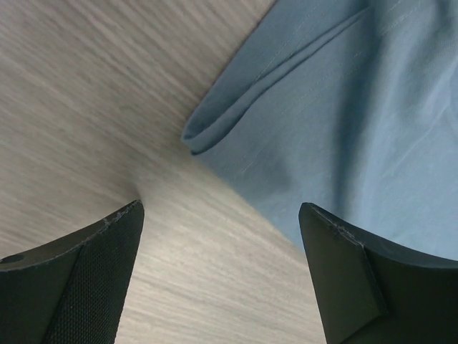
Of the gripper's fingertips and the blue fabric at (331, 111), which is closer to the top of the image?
the blue fabric at (331, 111)
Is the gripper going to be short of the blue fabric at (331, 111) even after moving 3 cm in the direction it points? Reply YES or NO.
YES
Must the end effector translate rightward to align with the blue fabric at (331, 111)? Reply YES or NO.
YES
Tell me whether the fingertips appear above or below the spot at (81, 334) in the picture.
above
